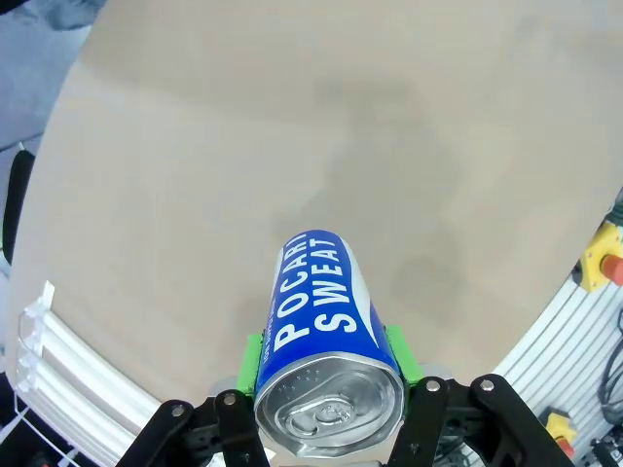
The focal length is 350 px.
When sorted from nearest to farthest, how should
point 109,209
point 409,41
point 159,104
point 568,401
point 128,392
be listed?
point 409,41 < point 159,104 < point 109,209 < point 128,392 < point 568,401

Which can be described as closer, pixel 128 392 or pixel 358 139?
pixel 358 139

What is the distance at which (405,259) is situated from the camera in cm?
32.5

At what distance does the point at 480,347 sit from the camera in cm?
34.4

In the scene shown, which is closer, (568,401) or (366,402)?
(366,402)

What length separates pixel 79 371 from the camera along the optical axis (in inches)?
15.64

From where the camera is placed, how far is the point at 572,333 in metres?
0.47

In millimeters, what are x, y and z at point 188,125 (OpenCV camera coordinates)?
(-125, -121, 308)

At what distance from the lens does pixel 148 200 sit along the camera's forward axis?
13.01 inches

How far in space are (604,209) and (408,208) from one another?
0.23 metres

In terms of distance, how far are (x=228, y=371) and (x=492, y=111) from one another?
0.39 metres

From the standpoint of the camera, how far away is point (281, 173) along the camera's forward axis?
31.3 cm

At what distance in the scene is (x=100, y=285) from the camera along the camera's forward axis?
0.36m

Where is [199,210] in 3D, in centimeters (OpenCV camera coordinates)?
(-11.7, -4.0, 32.9)

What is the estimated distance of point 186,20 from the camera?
0.28 m

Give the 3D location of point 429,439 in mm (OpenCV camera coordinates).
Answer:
(30, 50, 82)

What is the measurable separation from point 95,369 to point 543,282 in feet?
1.83

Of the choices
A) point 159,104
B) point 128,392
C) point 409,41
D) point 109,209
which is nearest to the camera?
point 409,41

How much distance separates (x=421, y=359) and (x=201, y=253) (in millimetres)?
253

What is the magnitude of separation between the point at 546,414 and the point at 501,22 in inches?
25.36

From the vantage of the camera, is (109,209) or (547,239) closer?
(547,239)

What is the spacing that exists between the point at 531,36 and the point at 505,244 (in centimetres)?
21.5

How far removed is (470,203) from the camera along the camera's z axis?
1.003 feet
